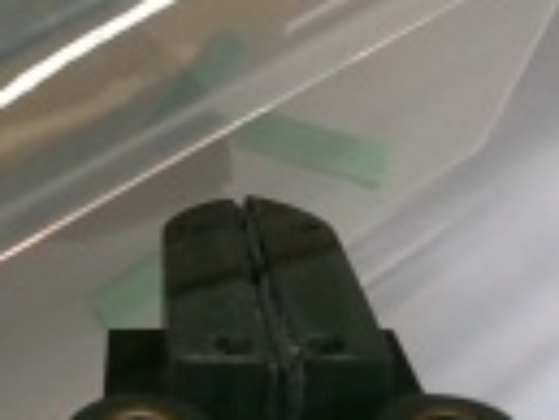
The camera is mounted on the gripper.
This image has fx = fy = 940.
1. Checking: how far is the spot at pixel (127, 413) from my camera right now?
Approximately 70 mm.
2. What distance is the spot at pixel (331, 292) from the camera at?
87 mm or so.
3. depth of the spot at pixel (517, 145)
Close to 191 mm.
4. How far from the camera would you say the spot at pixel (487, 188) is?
Somewhere near 185 mm.
